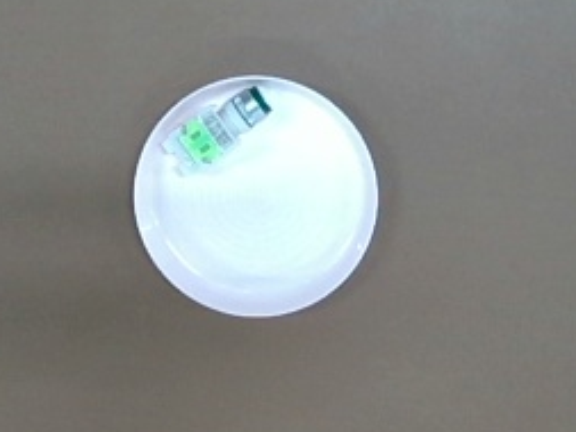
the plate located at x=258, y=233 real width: 18 centimeters
